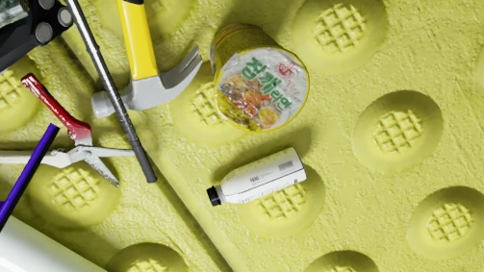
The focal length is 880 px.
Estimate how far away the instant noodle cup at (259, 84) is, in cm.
93.8
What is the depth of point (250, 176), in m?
1.016
